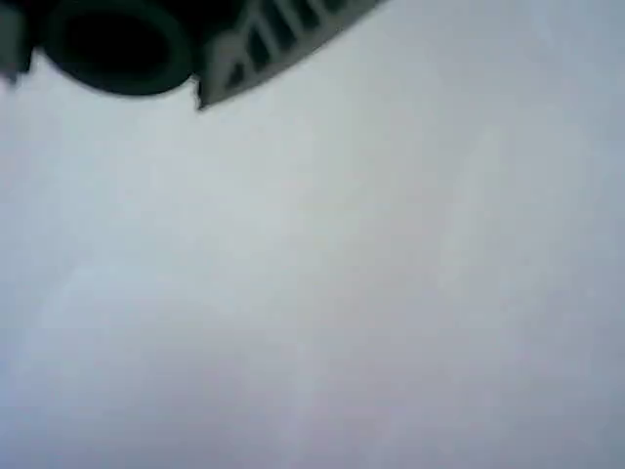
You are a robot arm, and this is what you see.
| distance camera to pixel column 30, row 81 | 20.0 centimetres |
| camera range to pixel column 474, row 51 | 19.2 centimetres |
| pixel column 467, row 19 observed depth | 18.8 centimetres |
